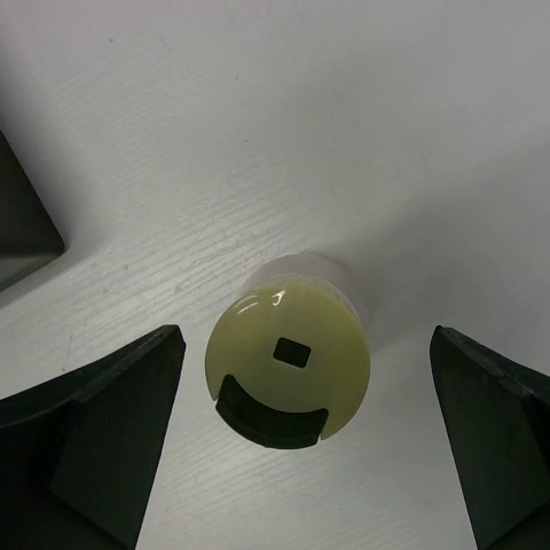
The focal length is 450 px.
gap fingertips the yellow cap at (x=289, y=362): 0.03 m.
